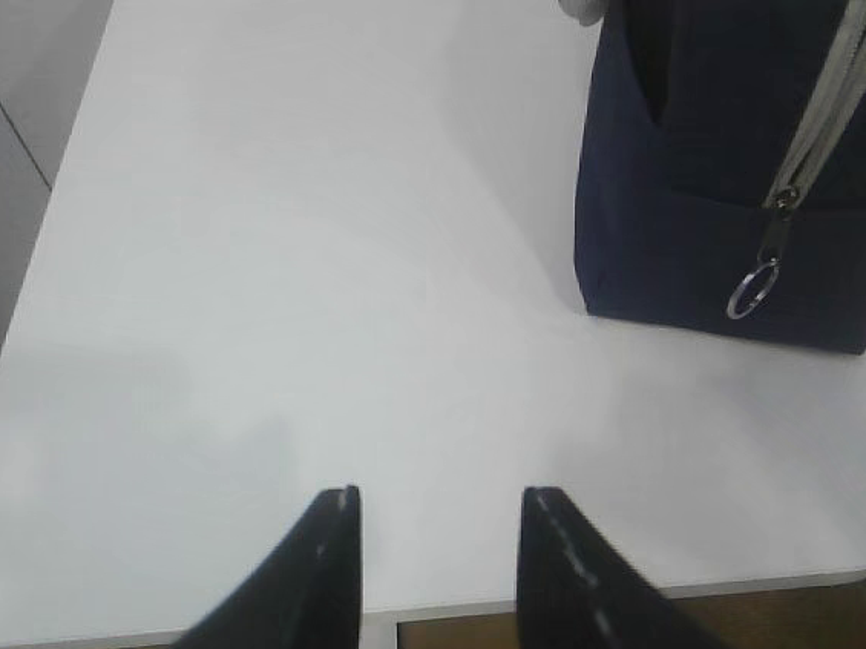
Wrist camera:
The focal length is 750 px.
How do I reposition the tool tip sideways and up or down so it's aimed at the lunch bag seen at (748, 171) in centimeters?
right 13.2 / up 2.6
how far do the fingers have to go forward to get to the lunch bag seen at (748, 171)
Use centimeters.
22.4
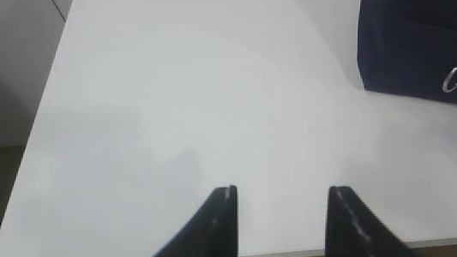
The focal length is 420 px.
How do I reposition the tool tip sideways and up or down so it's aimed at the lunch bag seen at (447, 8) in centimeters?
right 12.7 / up 2.6
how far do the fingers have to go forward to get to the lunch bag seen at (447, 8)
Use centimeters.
22.5
